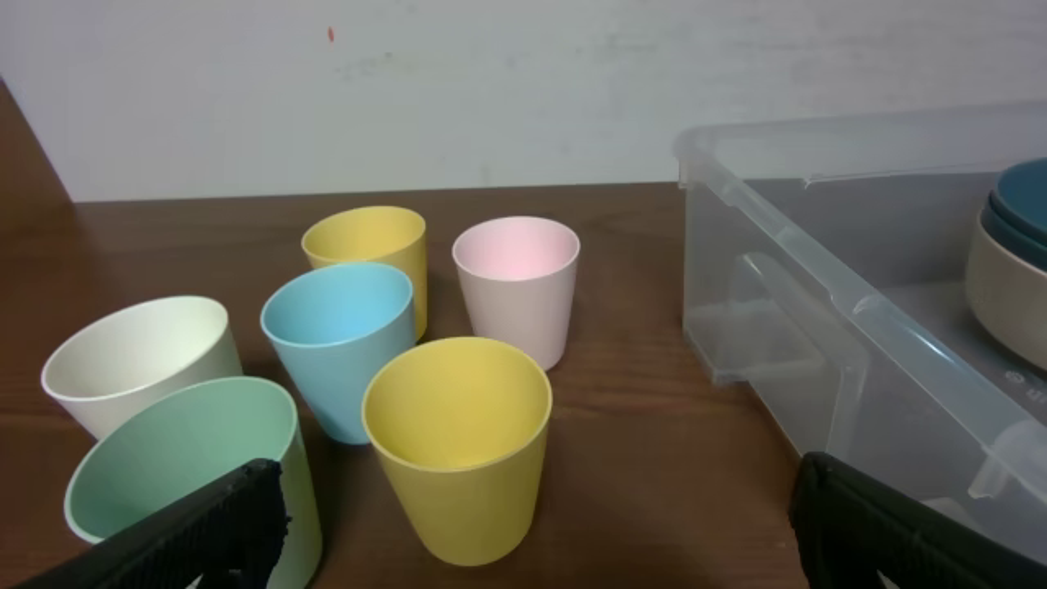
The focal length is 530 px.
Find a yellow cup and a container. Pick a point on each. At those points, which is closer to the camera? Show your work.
Yellow cup: pixel (460, 395), depth ≈ 25.3 cm
Container: pixel (877, 354), depth ≈ 16.7 cm
Comparison: 16.7 < 25.3
Answer: container
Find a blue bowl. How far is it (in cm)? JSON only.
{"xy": [1020, 195], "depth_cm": 30.4}
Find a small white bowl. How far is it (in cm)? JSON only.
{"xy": [1005, 278], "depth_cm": 29.9}
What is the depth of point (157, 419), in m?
0.219
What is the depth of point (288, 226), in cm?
53.2
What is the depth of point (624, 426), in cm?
30.8
